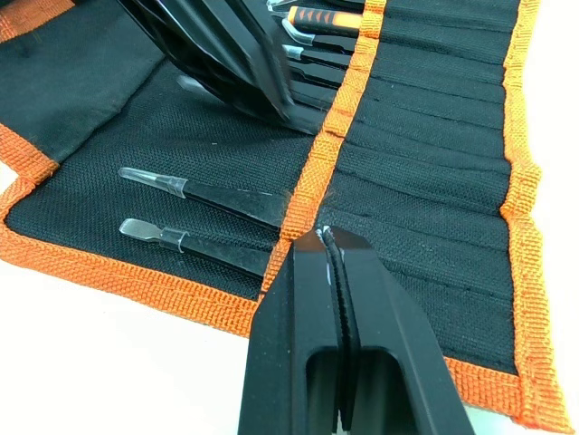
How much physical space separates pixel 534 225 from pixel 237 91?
10.1cm

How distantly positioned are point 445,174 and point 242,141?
6.9 centimetres

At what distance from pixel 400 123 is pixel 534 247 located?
0.059 m

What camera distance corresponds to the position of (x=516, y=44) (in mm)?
153

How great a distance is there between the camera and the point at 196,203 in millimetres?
112

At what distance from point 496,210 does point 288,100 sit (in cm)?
7.7

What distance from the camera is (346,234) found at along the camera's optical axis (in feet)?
0.274

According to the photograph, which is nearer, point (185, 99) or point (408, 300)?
point (408, 300)

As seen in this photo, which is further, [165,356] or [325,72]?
[325,72]

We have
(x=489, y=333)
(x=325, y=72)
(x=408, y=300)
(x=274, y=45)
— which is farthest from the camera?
(x=325, y=72)

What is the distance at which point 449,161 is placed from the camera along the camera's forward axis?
0.118 meters

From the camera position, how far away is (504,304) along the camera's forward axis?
0.306 feet

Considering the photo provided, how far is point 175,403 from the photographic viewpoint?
3.40 inches

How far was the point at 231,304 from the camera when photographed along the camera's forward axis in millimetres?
95

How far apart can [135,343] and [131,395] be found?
0.013 metres

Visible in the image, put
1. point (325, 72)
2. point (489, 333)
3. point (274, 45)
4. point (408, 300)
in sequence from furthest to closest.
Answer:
1. point (325, 72)
2. point (274, 45)
3. point (489, 333)
4. point (408, 300)

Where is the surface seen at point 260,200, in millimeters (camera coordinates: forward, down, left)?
(112, -4, 9)

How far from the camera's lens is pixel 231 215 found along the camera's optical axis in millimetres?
109

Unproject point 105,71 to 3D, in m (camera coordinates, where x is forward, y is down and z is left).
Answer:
(0.142, -0.058, 0.075)

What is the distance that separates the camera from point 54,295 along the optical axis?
99mm

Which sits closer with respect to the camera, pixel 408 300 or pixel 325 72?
pixel 408 300

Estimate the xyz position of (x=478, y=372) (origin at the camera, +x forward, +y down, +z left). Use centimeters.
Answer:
(8.5, 3.8, -4.6)
